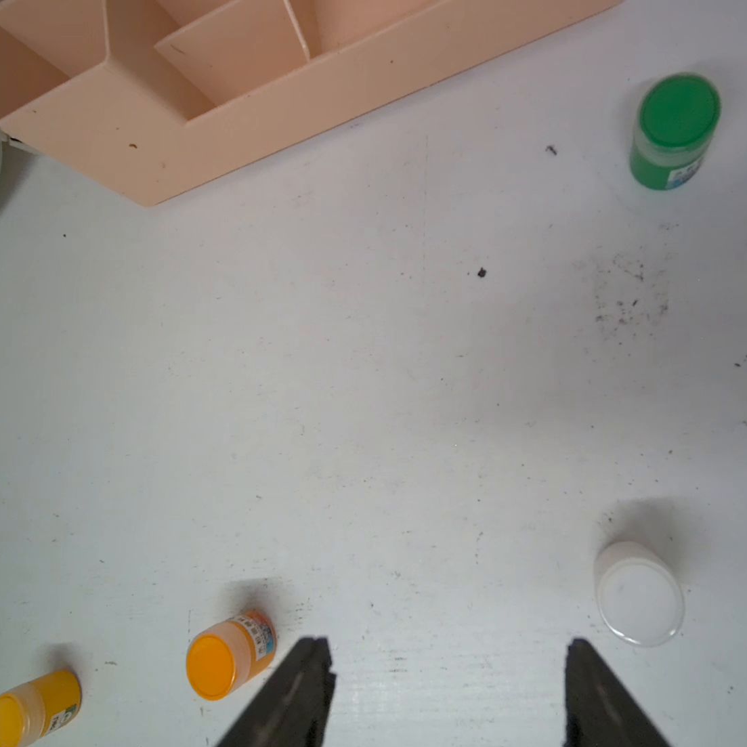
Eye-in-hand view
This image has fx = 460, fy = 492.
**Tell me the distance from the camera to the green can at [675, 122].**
19.5 centimetres

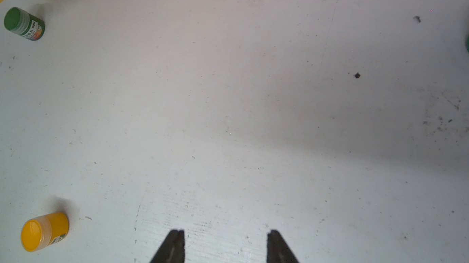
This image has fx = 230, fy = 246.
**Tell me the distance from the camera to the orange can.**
25.6 centimetres

